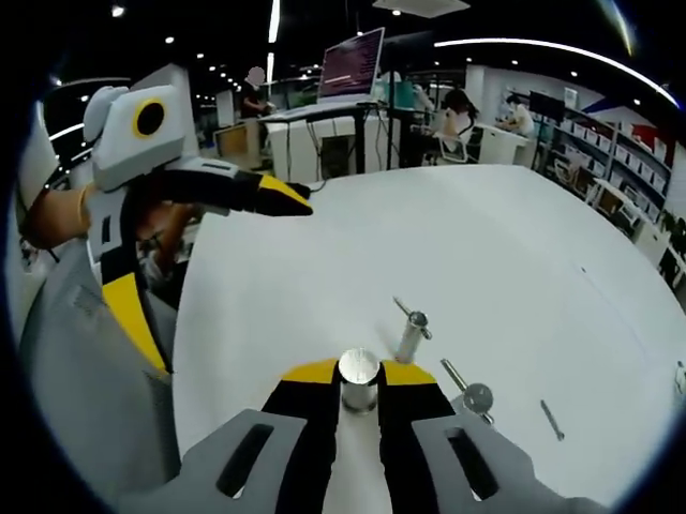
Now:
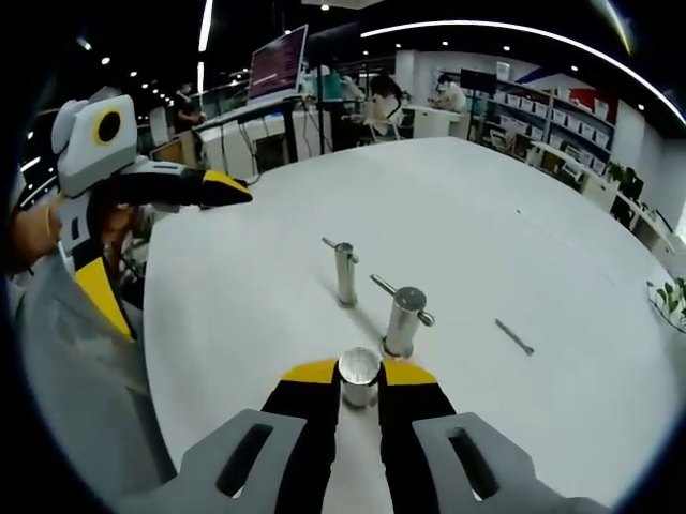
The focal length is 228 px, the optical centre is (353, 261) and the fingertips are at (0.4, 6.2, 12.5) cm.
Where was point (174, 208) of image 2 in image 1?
[223, 211]
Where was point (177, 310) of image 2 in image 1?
[215, 310]
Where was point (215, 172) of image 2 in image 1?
[274, 179]
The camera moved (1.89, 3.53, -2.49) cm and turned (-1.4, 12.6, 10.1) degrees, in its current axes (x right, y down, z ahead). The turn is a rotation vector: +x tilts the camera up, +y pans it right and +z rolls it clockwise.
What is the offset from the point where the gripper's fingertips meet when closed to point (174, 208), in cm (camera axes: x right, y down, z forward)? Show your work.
Same point in image 1: (223, 211)
Lens distortion: too large to triangulate
Depth by eye ≈ 15.2 cm
Right of the camera ≈ -16.0 cm
Down from the camera ≈ -4.8 cm
From the fingertips = (right, down, depth) - fingertips = (-16.0, -4.8, 15.2) - (0.4, 6.2, 12.5) = (-16.4, -11.0, 2.7) cm
Between the fingers? no
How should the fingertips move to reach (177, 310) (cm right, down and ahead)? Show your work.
Same point in image 1: (215, 310)
Lens distortion: too large to triangulate
Depth by eye ≈ 19.2 cm
Right of the camera ≈ -19.5 cm
Down from the camera ≈ 5.3 cm
From the fingertips = (right, down, depth) - fingertips = (-19.5, 5.3, 19.2) - (0.4, 6.2, 12.5) = (-19.9, -0.9, 6.7) cm
Between the fingers? no
